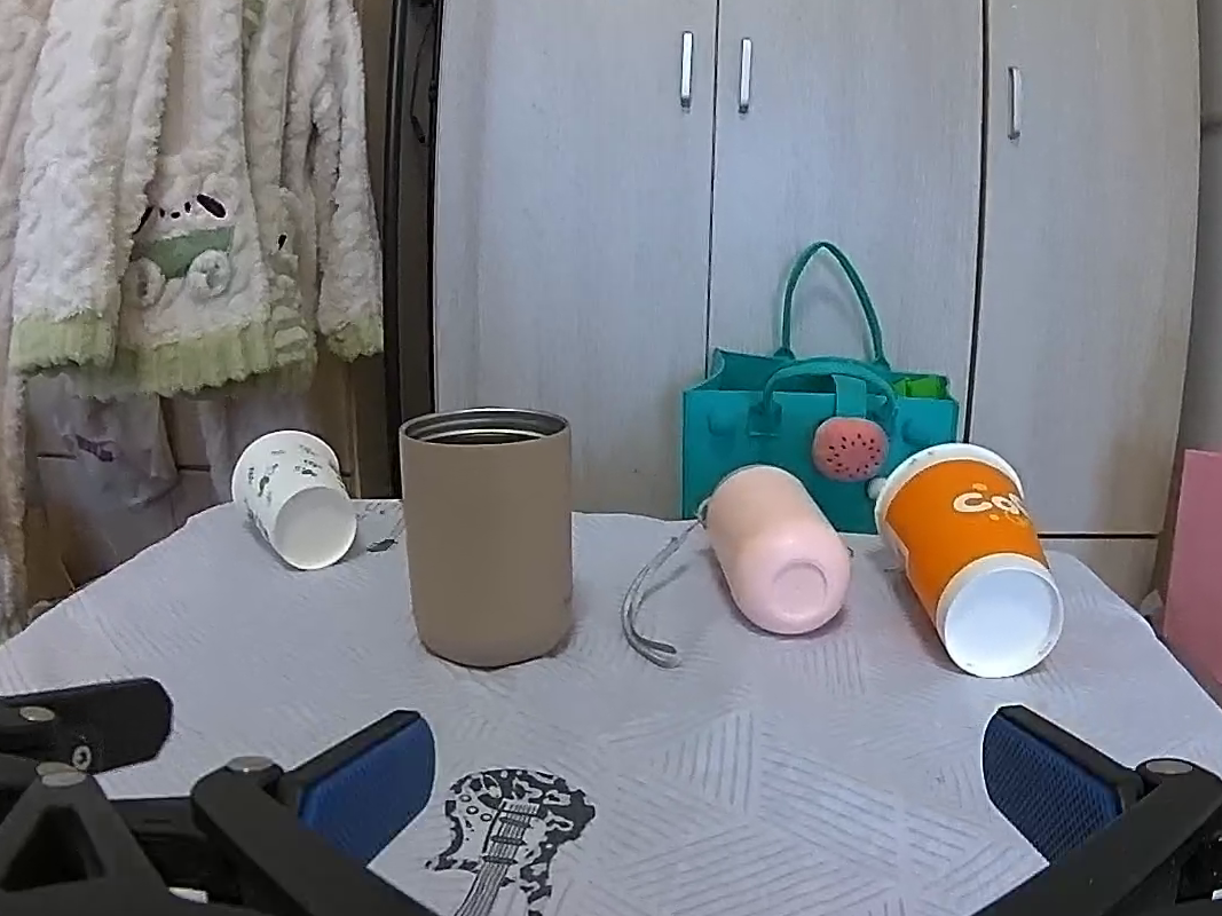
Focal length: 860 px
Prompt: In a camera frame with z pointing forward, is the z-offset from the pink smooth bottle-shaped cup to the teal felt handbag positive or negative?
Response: positive

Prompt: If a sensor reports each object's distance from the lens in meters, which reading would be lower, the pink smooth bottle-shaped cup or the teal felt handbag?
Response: the pink smooth bottle-shaped cup

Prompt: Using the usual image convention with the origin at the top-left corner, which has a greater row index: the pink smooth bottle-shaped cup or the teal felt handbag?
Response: the pink smooth bottle-shaped cup

